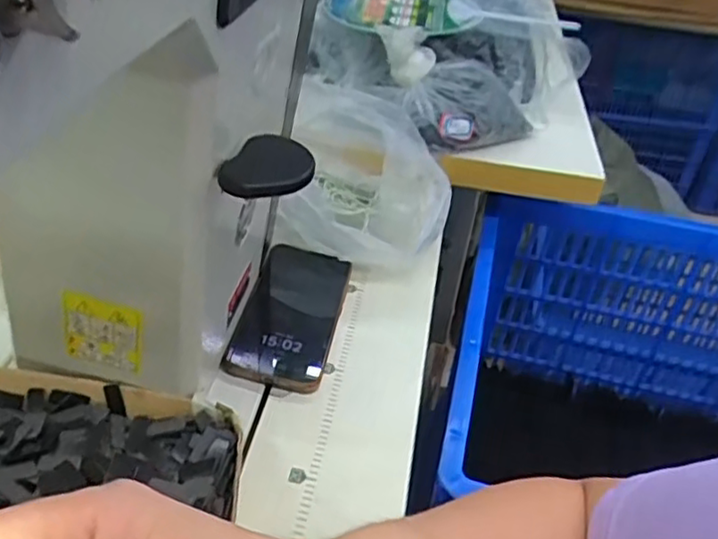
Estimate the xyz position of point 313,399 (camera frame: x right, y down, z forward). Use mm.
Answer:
(-34, 97, 497)

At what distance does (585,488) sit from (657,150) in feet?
6.163

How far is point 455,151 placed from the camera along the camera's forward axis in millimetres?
725

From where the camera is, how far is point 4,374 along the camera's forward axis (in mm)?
431

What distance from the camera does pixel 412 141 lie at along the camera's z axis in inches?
25.15

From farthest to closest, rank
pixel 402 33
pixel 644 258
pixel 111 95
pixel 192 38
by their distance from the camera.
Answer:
pixel 644 258 → pixel 402 33 → pixel 111 95 → pixel 192 38

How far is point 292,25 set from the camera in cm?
41.4

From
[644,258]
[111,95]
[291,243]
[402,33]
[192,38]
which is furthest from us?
[644,258]

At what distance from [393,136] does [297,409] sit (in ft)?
0.948

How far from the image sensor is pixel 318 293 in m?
0.626

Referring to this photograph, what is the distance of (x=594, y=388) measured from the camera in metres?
0.970

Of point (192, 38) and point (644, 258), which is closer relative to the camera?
point (192, 38)

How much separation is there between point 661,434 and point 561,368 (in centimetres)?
16.9

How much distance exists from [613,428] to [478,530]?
714 millimetres

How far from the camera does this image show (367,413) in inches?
19.84

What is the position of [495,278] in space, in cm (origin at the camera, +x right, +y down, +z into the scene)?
(18.9, 1.3, 91.8)

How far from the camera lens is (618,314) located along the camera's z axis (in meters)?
0.908

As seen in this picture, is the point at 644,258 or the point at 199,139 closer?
the point at 199,139

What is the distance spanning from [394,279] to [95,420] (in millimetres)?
284

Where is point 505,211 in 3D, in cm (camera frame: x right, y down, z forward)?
(17.3, -6.9, 78.6)

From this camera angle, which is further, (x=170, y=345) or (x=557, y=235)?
(x=557, y=235)

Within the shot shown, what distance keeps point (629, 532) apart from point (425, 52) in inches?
21.74

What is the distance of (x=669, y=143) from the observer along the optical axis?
6.569 feet
